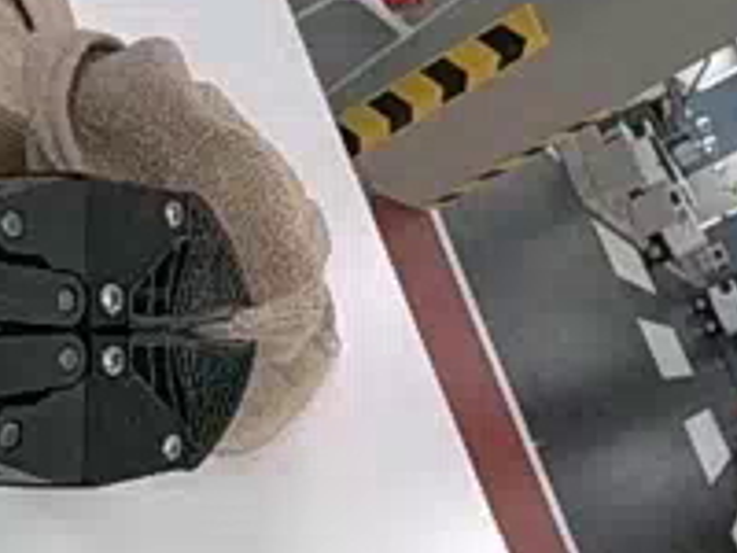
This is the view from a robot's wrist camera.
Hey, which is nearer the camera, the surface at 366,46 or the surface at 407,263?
surface at 366,46

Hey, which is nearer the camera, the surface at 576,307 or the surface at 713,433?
surface at 576,307

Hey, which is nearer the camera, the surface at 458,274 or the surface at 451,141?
surface at 451,141

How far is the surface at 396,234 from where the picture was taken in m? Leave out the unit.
2.87

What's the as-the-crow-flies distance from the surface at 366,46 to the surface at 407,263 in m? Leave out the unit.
0.78

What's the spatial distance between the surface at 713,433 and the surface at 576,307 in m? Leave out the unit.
3.34

